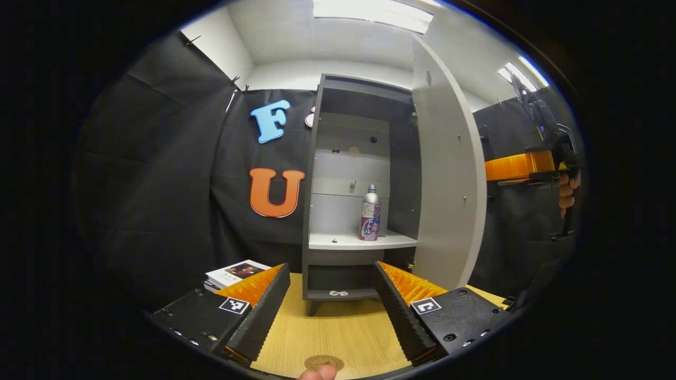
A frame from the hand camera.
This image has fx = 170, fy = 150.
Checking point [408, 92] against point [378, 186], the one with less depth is point [408, 92].
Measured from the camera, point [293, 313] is 432 millimeters away.
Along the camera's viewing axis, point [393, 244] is 460 millimeters out.
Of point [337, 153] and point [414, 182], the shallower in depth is point [414, 182].
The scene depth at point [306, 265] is 406 millimeters.
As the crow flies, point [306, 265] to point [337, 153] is 519 millimeters.
